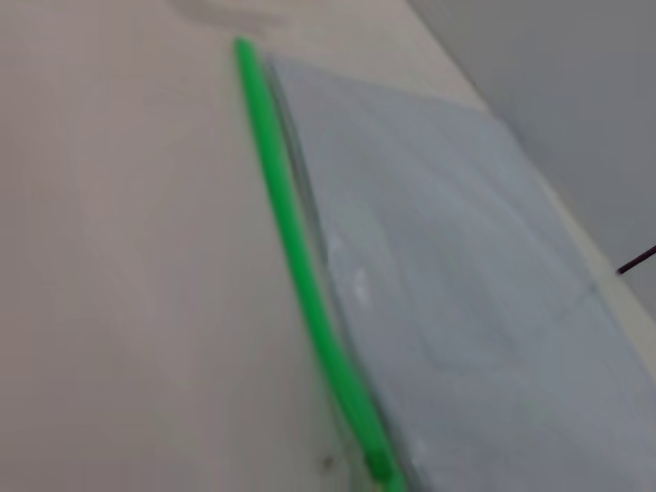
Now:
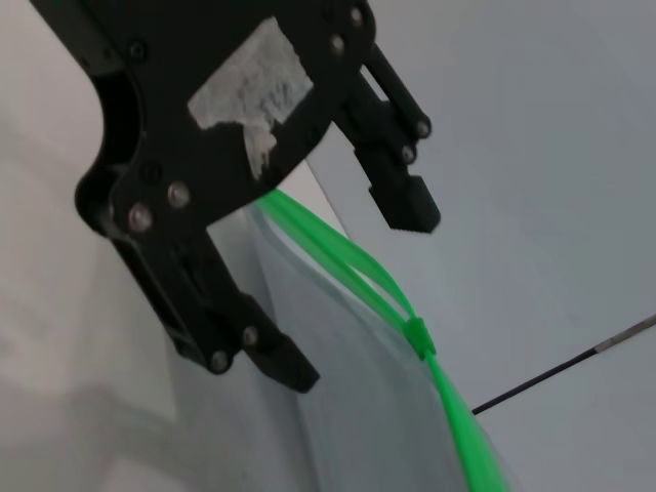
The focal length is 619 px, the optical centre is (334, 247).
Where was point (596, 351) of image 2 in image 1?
out of view
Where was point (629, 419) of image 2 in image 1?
out of view
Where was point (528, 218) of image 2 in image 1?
out of view
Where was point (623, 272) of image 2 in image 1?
out of view
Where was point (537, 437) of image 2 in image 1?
out of view
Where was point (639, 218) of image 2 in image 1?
out of view
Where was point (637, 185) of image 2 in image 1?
out of view
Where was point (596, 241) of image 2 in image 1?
out of view
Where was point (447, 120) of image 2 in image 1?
out of view
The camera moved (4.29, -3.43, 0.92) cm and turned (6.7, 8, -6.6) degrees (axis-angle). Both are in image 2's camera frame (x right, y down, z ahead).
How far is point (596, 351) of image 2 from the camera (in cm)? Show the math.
Same point in image 1: out of view, so can't triangulate
Depth: about 37.4 cm
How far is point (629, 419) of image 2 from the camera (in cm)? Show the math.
Same point in image 1: out of view, so can't triangulate
Depth: about 36.3 cm
